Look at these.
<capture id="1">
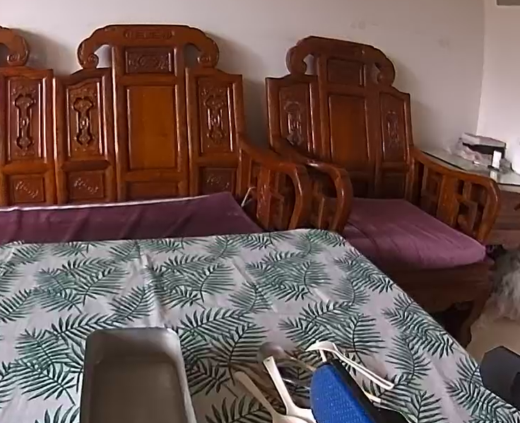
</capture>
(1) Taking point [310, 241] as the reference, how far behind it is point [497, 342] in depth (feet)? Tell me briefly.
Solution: My estimate is 1.7ft.
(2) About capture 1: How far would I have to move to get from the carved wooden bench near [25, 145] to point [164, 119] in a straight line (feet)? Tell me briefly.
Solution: Estimated: 1.7ft.
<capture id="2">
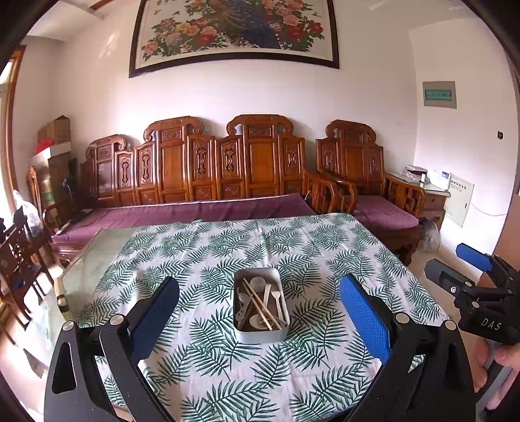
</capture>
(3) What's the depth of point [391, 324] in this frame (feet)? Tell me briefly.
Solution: 0.2ft, roughly.
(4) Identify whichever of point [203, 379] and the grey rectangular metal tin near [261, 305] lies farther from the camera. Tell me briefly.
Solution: The grey rectangular metal tin near [261, 305] is further away.
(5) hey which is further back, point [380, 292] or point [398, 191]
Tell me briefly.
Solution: That's point [398, 191].
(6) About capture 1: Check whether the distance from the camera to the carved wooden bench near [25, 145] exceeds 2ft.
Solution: Yes
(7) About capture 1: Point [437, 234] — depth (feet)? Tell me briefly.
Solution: About 4.8ft.
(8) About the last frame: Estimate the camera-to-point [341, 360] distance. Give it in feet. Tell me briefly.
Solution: The camera is 1.1ft from point [341, 360].
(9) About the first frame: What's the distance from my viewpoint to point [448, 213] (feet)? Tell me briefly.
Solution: It's 5.4ft away.
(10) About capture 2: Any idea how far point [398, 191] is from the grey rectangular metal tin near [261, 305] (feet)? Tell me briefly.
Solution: 5.1ft
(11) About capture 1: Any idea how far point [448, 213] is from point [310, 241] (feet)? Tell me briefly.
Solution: My estimate is 2.9ft.
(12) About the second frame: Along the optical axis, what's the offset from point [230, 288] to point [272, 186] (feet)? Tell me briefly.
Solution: It's 3.3ft farther away.
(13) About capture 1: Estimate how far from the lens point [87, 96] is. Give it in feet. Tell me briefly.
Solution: Roughly 4.8ft.
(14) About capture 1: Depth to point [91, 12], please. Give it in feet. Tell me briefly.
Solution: I'd estimate 4.6ft.
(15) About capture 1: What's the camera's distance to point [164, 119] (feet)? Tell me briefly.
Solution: Close to 5.1ft.
